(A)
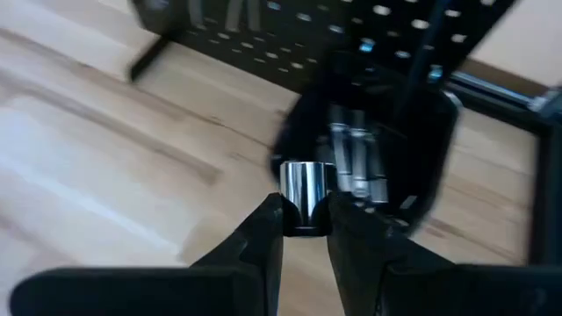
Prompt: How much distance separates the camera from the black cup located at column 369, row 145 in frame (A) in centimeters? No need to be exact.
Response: 21

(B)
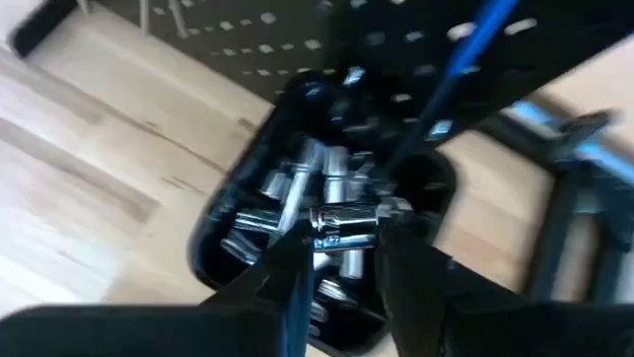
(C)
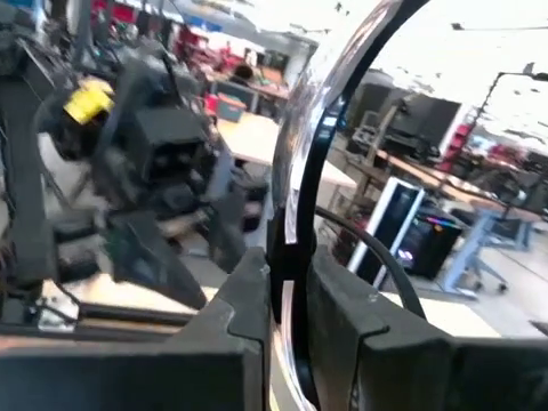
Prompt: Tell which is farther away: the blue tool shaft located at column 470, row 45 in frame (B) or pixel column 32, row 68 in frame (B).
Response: pixel column 32, row 68 in frame (B)

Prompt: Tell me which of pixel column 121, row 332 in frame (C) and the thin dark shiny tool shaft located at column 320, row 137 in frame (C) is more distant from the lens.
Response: pixel column 121, row 332 in frame (C)

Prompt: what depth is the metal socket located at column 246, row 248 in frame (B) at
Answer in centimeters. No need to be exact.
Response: 17

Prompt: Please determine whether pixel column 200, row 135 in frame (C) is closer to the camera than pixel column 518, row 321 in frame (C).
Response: yes

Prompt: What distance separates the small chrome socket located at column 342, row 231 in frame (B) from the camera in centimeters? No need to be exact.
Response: 10

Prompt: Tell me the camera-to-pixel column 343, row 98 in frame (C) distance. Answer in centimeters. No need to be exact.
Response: 9

